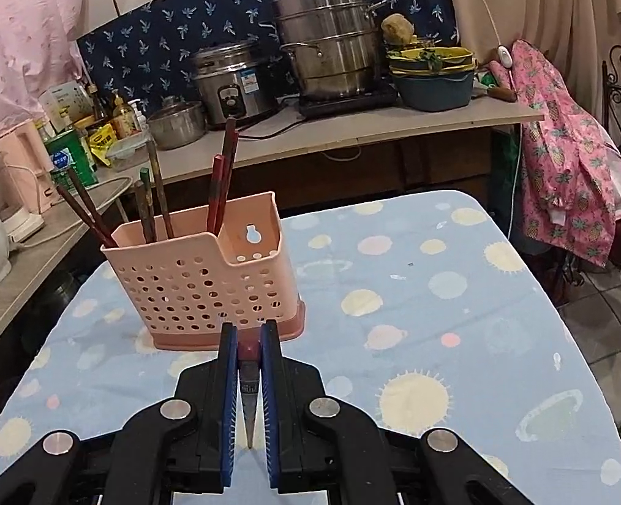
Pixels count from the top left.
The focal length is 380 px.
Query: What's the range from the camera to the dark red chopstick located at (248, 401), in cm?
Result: Approx. 12.0 cm.
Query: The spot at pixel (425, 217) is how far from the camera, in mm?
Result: Approx. 545 mm.
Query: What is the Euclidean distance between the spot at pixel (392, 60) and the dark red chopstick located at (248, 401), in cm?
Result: Approx. 96.0 cm.
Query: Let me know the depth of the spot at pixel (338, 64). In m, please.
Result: Approx. 0.927 m.
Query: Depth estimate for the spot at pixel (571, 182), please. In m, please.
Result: Approx. 0.827 m.
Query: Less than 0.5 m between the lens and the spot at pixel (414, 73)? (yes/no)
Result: No.
